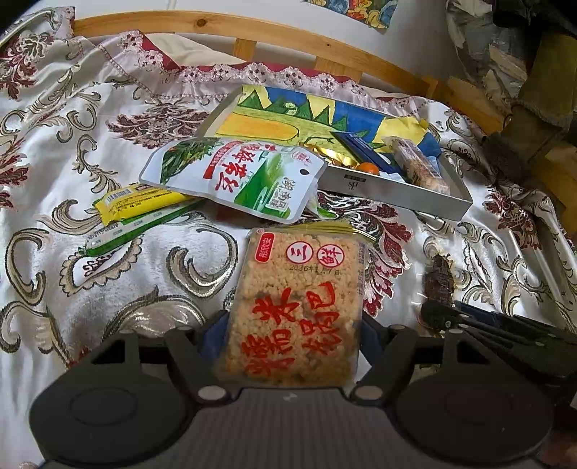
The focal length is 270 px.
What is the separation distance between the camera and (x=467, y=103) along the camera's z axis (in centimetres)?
50.1

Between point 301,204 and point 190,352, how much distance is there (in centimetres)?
13.2

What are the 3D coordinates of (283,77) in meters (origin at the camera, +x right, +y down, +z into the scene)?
(-0.014, -0.325, 0.427)

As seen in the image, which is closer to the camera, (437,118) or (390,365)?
(390,365)

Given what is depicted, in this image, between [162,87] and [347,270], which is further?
[162,87]

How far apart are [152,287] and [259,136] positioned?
0.28m

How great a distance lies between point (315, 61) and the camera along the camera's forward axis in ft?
1.62

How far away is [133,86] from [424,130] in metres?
0.54

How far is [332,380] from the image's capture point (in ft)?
0.38

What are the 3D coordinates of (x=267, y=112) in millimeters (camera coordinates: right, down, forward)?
(-40, -233, 408)

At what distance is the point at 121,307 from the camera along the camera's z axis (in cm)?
11.6

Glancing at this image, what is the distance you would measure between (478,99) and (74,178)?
2.615 feet

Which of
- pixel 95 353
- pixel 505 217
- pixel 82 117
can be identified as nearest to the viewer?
pixel 95 353

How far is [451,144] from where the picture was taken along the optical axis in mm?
389

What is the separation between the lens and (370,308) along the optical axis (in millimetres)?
183

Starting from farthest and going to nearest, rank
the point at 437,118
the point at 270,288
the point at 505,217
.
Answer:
the point at 437,118 → the point at 505,217 → the point at 270,288

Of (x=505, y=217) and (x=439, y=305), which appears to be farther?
(x=505, y=217)

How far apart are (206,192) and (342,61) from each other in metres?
0.53

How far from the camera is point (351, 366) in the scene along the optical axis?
119mm

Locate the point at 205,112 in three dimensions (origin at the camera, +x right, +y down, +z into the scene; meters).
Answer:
(-0.135, -0.219, 0.368)

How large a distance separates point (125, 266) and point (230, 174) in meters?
0.10

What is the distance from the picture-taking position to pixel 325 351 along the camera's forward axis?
0.409ft

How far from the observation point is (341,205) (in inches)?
10.77
